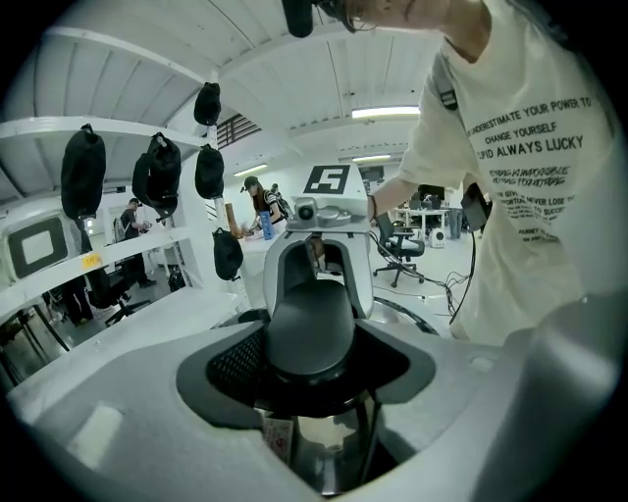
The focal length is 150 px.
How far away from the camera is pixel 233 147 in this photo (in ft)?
10.57

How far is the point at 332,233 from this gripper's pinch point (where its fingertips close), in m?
0.09

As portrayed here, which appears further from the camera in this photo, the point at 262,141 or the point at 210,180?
the point at 262,141

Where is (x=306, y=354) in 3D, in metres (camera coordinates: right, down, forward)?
(-0.002, 0.065, 0.079)

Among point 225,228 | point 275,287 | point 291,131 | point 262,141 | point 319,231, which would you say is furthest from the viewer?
point 262,141

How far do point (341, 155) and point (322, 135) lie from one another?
4.331 feet

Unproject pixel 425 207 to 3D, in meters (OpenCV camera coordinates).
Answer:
(2.821, -1.010, 3.012)

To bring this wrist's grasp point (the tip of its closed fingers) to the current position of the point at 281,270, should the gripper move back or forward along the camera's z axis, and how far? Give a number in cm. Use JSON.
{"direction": "forward", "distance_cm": 3.4}

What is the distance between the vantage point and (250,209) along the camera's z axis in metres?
4.49

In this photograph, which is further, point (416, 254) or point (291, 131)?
point (291, 131)

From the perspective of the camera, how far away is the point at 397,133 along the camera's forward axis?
120.50 inches

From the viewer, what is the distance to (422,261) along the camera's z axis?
7.056ft

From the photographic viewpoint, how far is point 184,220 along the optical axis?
85.6 centimetres

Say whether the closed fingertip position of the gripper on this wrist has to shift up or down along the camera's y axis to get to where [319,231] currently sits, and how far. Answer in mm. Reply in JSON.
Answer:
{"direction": "up", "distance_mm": 73}

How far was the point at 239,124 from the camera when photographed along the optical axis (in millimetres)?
3040

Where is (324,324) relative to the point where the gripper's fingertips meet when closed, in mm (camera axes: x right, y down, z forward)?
(2, -2, -16)

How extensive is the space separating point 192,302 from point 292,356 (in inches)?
38.72

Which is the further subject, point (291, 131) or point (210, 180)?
point (291, 131)

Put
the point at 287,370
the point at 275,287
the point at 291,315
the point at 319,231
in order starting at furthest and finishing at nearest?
the point at 319,231 > the point at 275,287 > the point at 291,315 > the point at 287,370

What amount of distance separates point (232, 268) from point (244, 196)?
14.786 ft

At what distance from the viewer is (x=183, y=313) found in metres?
0.62

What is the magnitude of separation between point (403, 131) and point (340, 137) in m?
1.75

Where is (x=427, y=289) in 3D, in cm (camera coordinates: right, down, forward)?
(139.2, 48.7, 145.3)

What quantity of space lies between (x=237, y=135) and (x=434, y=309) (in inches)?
202.82

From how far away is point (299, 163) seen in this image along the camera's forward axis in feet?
13.39

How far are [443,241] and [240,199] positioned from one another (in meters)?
5.63

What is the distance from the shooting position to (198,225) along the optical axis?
1.833ft
